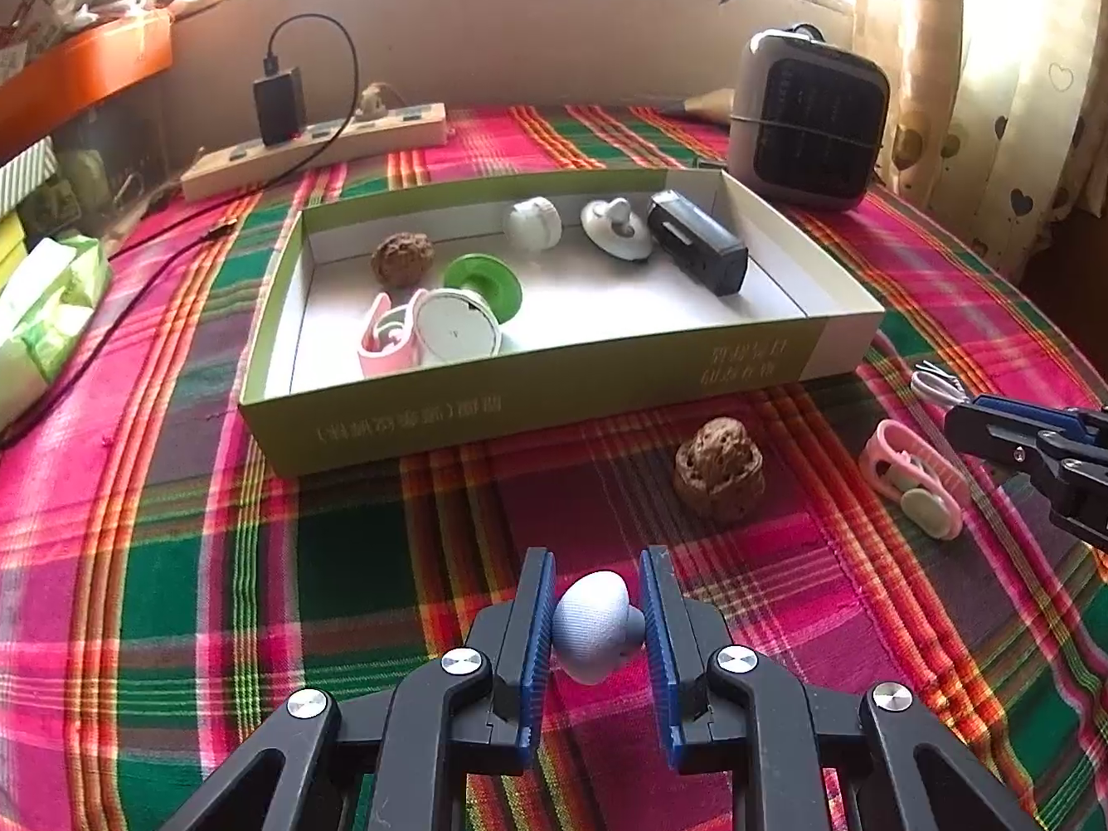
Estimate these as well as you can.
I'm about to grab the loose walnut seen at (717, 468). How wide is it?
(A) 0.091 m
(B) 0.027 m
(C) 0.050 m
(B) 0.027 m
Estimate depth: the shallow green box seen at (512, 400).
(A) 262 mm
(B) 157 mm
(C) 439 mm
(B) 157 mm
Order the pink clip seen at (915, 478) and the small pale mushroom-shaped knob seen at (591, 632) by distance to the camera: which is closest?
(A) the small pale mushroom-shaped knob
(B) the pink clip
(A) the small pale mushroom-shaped knob
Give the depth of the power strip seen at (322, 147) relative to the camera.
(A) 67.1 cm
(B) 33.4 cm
(B) 33.4 cm
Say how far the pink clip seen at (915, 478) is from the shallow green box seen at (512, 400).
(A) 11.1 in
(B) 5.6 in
(B) 5.6 in
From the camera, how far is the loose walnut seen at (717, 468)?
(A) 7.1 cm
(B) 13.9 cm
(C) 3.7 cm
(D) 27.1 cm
(B) 13.9 cm
